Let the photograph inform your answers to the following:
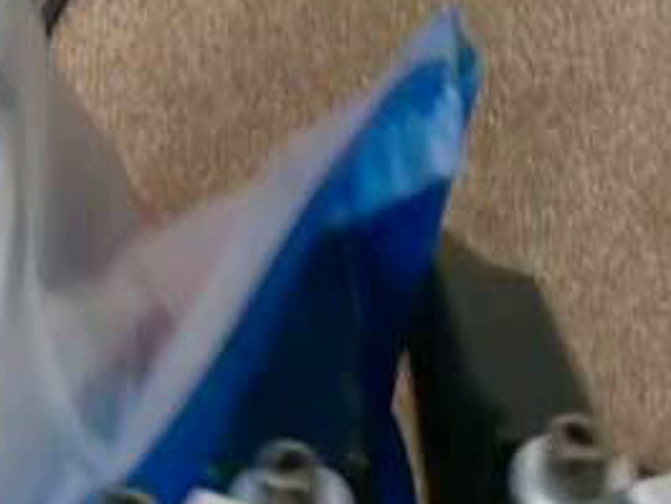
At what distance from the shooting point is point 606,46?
0.33 meters

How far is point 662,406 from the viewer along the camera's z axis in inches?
11.72

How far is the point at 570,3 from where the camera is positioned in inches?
13.27

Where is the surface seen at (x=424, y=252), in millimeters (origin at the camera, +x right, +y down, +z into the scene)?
(13, 0, 120)

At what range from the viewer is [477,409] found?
98 millimetres

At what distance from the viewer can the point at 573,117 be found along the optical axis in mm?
328

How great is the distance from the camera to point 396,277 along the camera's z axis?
12.0 centimetres

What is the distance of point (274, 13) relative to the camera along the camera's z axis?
0.38 meters

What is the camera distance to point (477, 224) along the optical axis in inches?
13.04

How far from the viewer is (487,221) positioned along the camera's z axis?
1.084ft

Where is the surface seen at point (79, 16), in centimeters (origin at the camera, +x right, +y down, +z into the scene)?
(-13.3, -9.1, 41.8)

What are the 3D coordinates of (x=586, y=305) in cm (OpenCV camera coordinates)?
(9.3, 1.5, 31.3)
